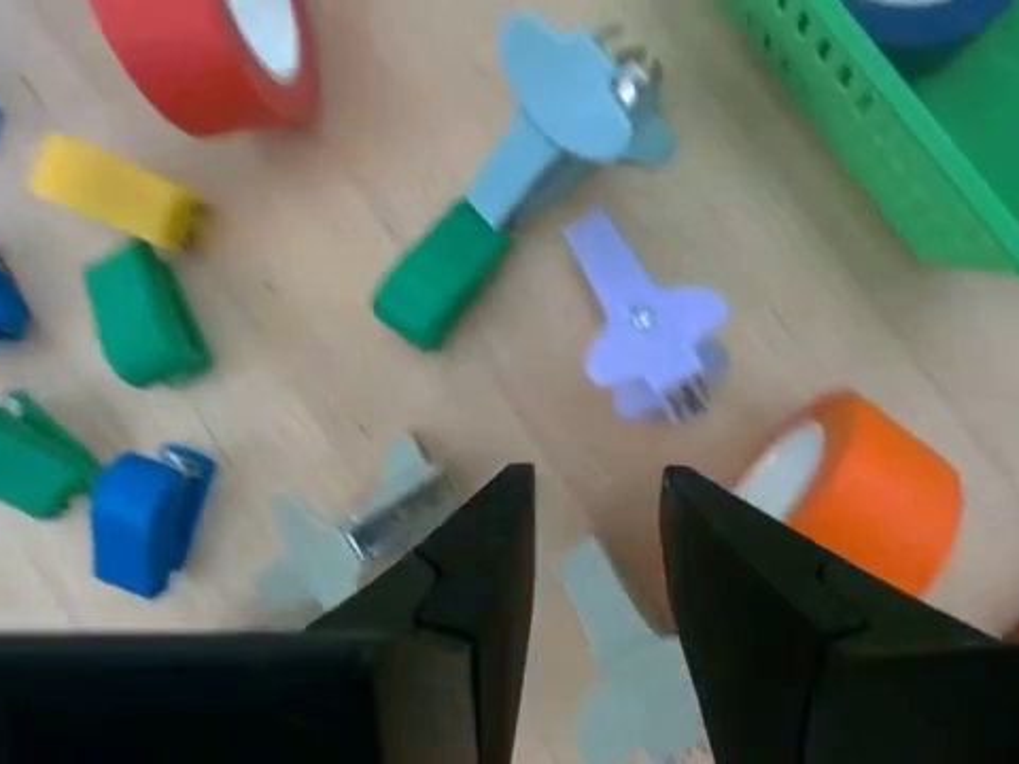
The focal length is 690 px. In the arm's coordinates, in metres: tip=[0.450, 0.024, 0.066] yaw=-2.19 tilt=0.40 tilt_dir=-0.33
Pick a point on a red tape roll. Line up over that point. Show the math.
Red tape roll: at (213, 51)
Spot straight below the gripper: (614, 458)
Gap right in the picture ≈ -0.084 m
Gap up in the picture ≈ 0.089 m
Picture right, in the arm's axes = (cos(yaw), sin(yaw)) = (cos(-2.19), sin(-2.19)) = (-0.580, -0.814)
Picture up, in the arm's axes = (-sin(yaw), cos(yaw)) = (0.814, -0.580)
Move = gap right · picture right + gap up · picture up = -0.084 · (-0.580, -0.814) + 0.089 · (0.814, -0.580) = (0.121, 0.017) m
New position = tip + move = (0.450, 0.024) + (0.121, 0.017) = (0.571, 0.041) m
Length of the move = √(0.121² + 0.017²) = 0.122 m
Lined up to begin with (within 0.02 m)? 0.122 ≥ 0.02, so no
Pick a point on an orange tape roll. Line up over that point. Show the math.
Orange tape roll: at (862, 499)
Spot straight below the gripper: (614, 458)
Gap right in the picture ≈ 0.046 m
Gap up in the picture ≈ -0.003 m
Picture right, in the arm's axes = (cos(yaw), sin(yaw)) = (cos(-2.19), sin(-2.19)) = (-0.580, -0.814)
Picture up, in the arm's axes = (-sin(yaw), cos(yaw)) = (0.814, -0.580)
Move = gap right · picture right + gap up · picture up = 0.046 · (-0.580, -0.814) + (-0.003) · (0.814, -0.580) = (-0.029, -0.036) m
New position = tip + move = (0.450, 0.024) + (-0.029, -0.036) = (0.421, -0.012) m
Length of the move = √((-0.029)² + (-0.036)²) = 0.046 m
Lined up to begin with (within 0.02 m)? 0.046 ≥ 0.02, so no
